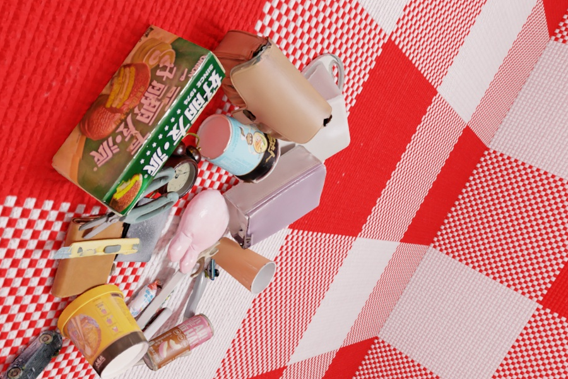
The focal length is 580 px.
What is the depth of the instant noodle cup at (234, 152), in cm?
98.6
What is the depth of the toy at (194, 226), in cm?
107.1
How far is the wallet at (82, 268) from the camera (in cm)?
89.9
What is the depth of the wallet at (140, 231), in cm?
98.1
